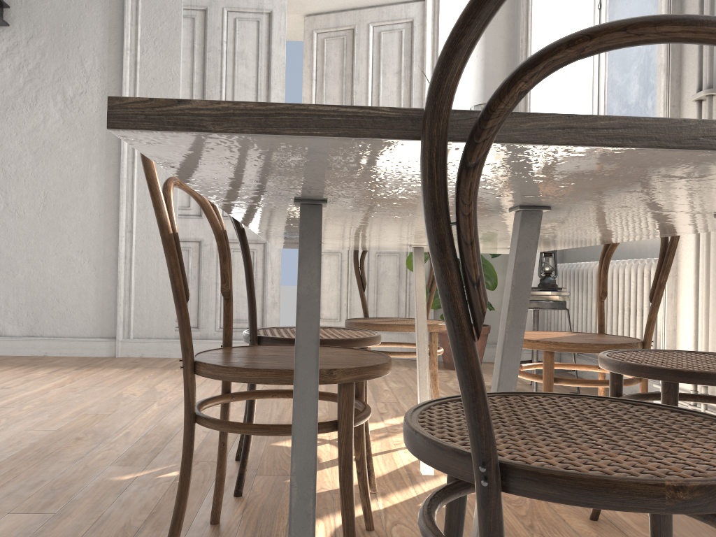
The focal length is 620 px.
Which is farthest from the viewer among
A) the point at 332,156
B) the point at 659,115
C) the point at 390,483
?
the point at 659,115

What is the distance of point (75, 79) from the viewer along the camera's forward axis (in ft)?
15.3

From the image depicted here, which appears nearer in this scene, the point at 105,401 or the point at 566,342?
the point at 566,342

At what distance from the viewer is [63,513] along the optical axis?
5.25 feet

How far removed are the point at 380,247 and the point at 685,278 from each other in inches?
49.4

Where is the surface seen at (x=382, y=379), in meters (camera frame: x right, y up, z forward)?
(0.15, -0.66, 3.86)

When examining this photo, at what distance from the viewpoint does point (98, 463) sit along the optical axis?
202cm

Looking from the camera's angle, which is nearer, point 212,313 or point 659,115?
point 659,115

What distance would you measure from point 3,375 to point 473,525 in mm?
3374

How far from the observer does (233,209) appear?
3.89 ft

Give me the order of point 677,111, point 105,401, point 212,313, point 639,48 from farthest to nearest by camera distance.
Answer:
point 212,313
point 639,48
point 105,401
point 677,111

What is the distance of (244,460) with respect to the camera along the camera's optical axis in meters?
1.77

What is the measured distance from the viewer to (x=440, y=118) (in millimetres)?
538

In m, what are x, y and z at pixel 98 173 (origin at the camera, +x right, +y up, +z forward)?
(-1.95, 0.76, 4.66)

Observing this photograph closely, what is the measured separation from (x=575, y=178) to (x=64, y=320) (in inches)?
182

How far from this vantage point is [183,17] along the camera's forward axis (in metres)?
4.74

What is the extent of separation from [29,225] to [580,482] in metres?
4.88

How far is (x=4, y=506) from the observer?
1.64m

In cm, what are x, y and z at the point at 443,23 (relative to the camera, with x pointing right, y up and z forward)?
(67, 195, 482)

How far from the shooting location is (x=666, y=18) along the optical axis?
491 millimetres

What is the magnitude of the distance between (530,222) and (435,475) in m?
1.18

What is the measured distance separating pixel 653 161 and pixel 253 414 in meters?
1.41

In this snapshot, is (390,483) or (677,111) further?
(677,111)
